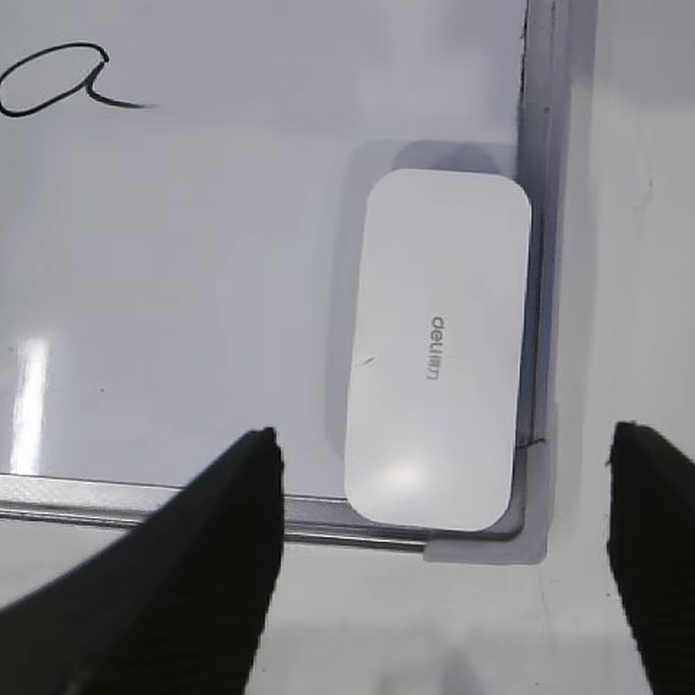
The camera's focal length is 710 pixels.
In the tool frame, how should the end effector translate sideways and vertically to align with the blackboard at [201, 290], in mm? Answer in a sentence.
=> The sideways and vertical offset from the gripper's axis to the blackboard at [201, 290] is 98 mm left and 39 mm down.
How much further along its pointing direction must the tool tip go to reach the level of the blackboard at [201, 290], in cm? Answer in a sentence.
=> The blackboard at [201, 290] lies ahead of the gripper tips, along the gripper axis, by 18 cm.
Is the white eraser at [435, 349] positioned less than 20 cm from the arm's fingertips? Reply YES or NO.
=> YES
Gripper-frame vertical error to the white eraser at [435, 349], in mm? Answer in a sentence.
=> For the arm to point straight at the white eraser at [435, 349], its up/down shift in the gripper's frame is 43 mm down.
